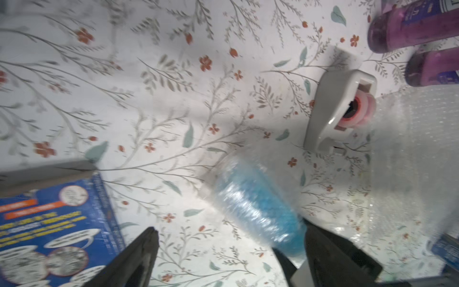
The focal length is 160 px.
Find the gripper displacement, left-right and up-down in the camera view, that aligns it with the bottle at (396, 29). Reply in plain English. You point straight at the bottle at (396, 29) after moving 9.1 in to the right and 4.7 in up.
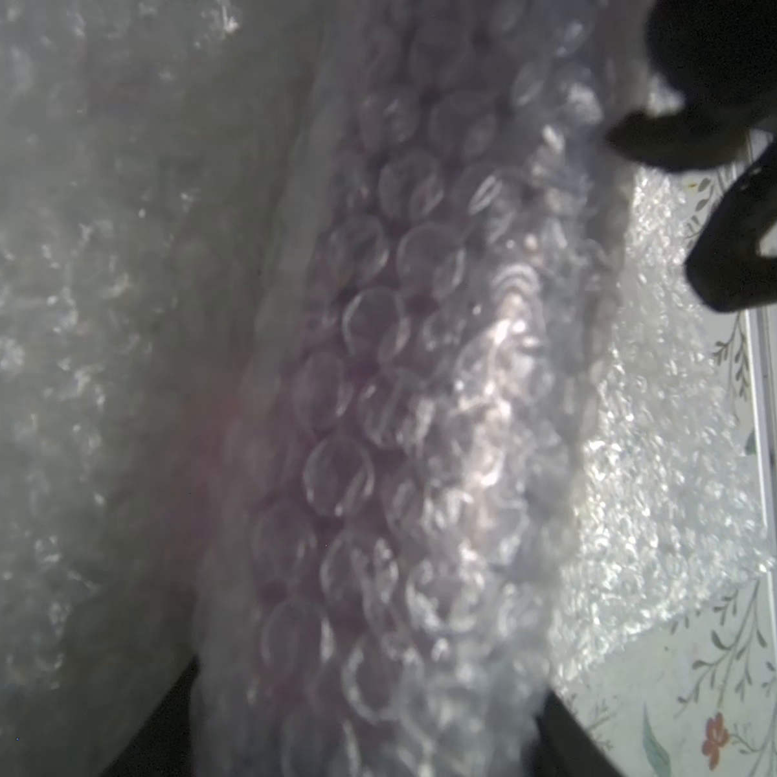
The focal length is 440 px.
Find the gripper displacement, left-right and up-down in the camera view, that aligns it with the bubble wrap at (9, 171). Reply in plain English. You point straight at the bubble wrap at (9, 171) after moving 2.7 in to the left and 3.3 in up.
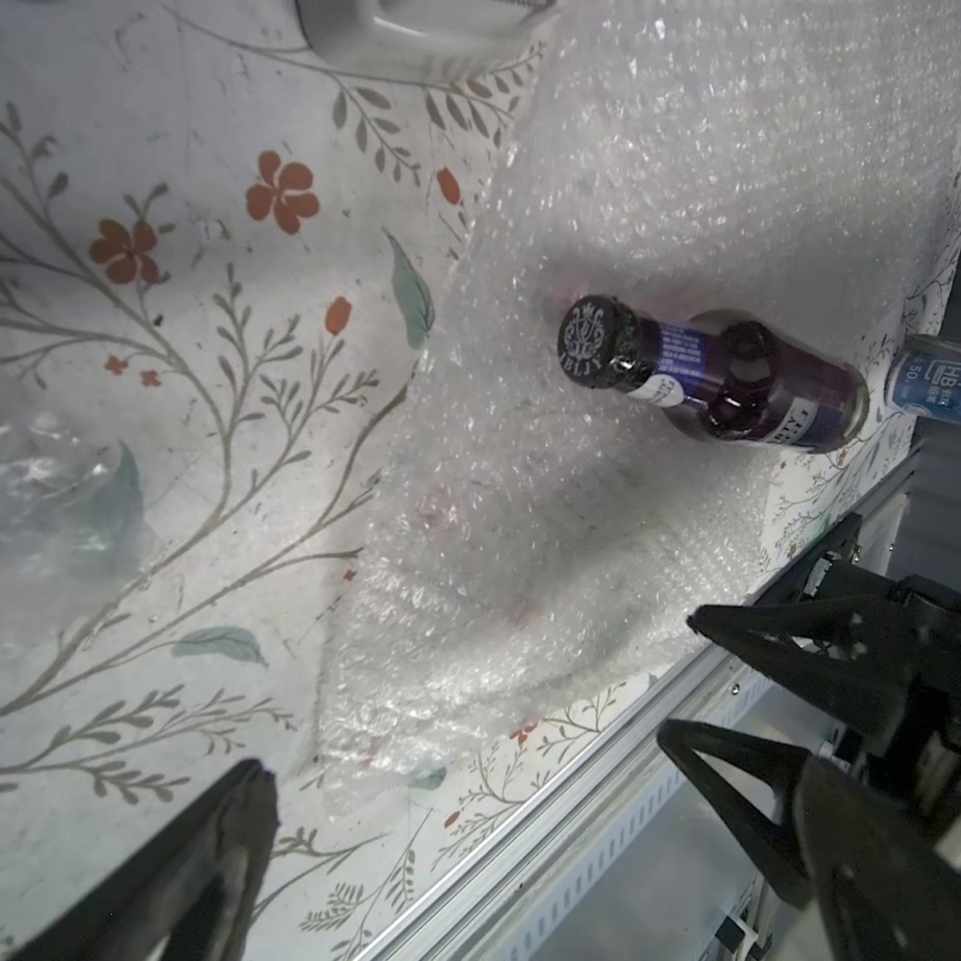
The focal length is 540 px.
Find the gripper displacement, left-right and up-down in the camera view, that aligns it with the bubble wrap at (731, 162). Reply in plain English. You point straight at the bubble wrap at (731, 162) after moving 3.6 in to the right and 3.9 in up.
